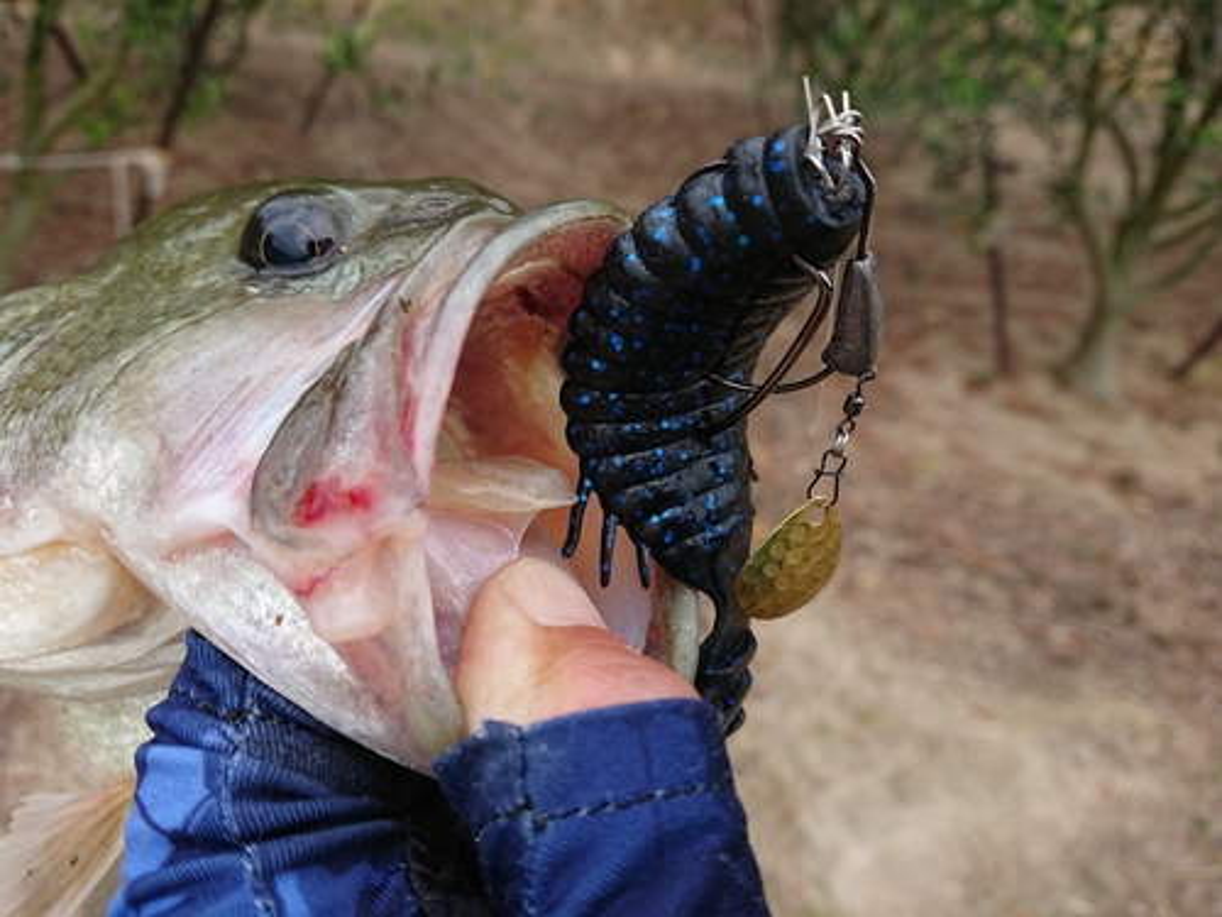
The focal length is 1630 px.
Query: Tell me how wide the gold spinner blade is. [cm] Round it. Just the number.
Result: 1
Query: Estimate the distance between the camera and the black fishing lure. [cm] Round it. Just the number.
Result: 21
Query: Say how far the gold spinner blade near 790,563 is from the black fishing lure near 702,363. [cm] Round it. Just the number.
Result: 3
